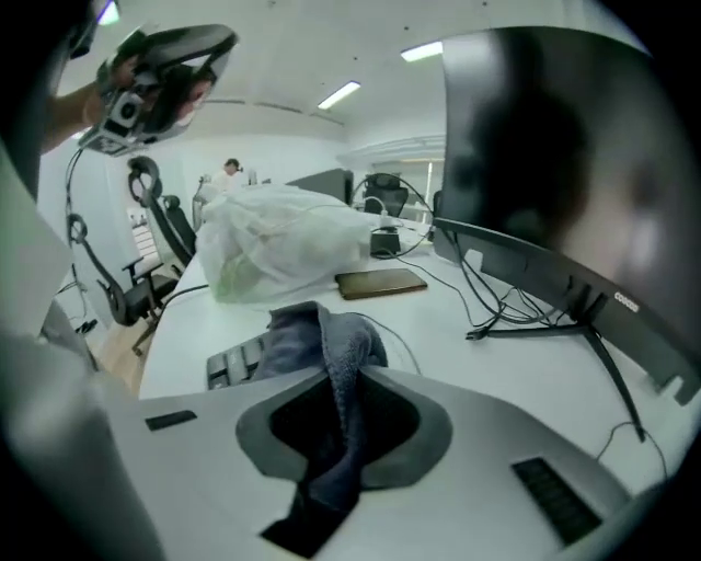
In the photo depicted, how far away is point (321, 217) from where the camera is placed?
9.67 inches

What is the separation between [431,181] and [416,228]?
110.72 inches

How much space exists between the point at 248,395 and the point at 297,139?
4942mm

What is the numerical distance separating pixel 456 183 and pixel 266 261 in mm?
299

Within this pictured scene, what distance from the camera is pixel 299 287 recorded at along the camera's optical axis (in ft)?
0.80

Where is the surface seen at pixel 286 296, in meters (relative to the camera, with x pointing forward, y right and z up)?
(0.236, -0.095, -0.018)

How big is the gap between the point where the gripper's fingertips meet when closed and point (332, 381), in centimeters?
1.9

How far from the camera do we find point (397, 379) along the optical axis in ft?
0.26

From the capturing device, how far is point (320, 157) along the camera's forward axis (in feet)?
11.95

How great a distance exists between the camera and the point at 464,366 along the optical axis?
0.457 ft

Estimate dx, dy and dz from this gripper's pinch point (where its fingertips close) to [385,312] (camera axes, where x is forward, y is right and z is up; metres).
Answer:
(0.110, 0.052, 0.015)

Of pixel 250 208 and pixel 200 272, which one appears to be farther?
pixel 200 272

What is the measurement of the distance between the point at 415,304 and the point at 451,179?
197 mm

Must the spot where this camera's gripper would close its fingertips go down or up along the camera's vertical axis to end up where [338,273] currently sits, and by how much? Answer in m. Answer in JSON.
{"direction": "up", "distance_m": 0.072}

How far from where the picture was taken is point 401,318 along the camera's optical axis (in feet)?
0.68

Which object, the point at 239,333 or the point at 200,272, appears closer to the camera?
the point at 239,333

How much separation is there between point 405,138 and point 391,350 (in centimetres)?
353.3

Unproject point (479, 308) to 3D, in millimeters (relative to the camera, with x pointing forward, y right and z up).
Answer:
(218, 198, -38)

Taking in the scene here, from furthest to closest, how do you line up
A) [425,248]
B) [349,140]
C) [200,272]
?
[349,140] → [425,248] → [200,272]

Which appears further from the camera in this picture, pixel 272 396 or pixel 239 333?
pixel 239 333

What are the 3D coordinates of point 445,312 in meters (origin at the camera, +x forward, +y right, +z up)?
(0.213, 0.133, -0.041)

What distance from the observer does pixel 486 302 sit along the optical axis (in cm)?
22.9

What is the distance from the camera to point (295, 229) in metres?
0.23

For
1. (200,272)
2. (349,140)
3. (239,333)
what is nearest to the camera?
(239,333)

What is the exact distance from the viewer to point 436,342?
169 millimetres

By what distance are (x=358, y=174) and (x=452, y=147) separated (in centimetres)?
462.9

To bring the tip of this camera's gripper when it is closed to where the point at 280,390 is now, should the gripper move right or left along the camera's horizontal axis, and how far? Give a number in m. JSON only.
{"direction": "left", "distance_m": 0.026}
